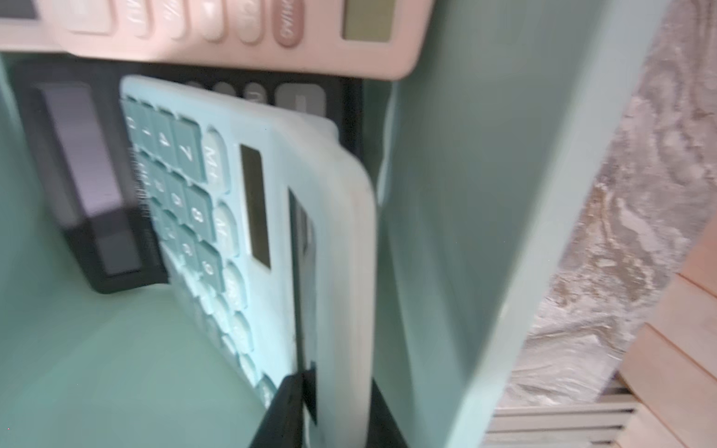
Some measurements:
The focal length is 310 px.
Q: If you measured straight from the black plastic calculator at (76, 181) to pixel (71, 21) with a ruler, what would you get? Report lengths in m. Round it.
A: approx 0.07 m
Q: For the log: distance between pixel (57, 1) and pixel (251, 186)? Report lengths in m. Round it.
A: It comes to 0.11 m.
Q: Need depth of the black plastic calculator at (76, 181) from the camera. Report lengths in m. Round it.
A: Approximately 0.14 m.
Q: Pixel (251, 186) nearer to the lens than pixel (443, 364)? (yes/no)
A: yes
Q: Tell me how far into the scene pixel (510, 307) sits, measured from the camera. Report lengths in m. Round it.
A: The camera is 0.09 m from pixel (510, 307).
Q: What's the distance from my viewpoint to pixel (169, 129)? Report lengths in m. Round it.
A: I'd say 0.10 m.
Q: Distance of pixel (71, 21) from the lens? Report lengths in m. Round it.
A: 0.11 m from the camera.
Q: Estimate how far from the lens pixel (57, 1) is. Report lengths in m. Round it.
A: The camera is 0.10 m from pixel (57, 1).
